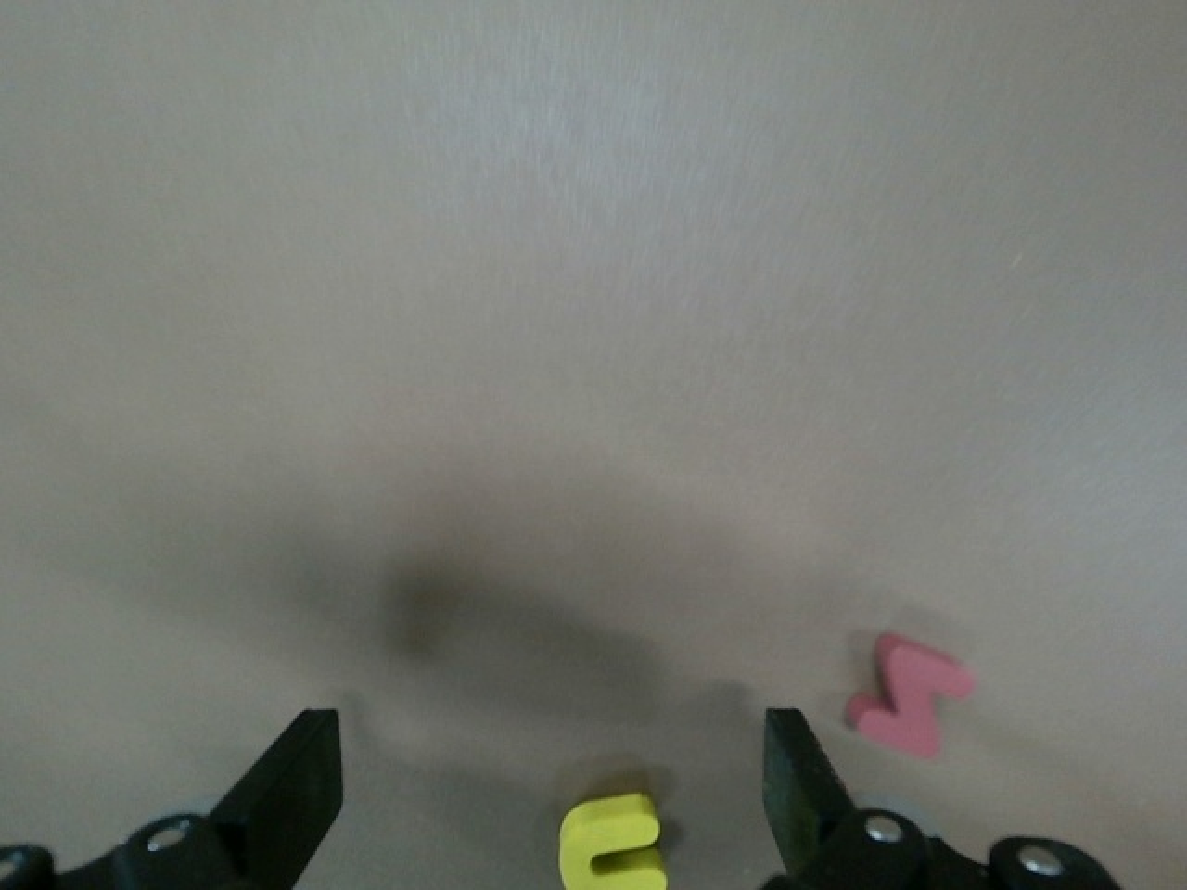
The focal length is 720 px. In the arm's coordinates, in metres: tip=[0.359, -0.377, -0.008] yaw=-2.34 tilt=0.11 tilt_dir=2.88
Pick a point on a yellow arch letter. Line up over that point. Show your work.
Yellow arch letter: at (612, 846)
Going straight down, the gripper lands at: (554, 724)
Offset right in the image ≈ 0.012 m
Offset up in the image ≈ -0.026 m
Image right, in the arm's axes = (cos(yaw), sin(yaw)) = (cos(-2.34), sin(-2.34)) = (-0.696, -0.718)
Image up, in the arm's axes = (-sin(yaw), cos(yaw)) = (0.718, -0.696)
Move = offset right × image right + offset up × image up = 0.012 × (-0.696, -0.718) + (-0.026) × (0.718, -0.696) = (-0.027, 0.009) m
New position = tip + move = (0.359, -0.377) + (-0.027, 0.009) = (0.332, -0.368) m
Distance to move = √((-0.027)² + 0.009²) = 0.028 m
Already lined up (within 0.02 m)? 0.028 ≥ 0.02, so no
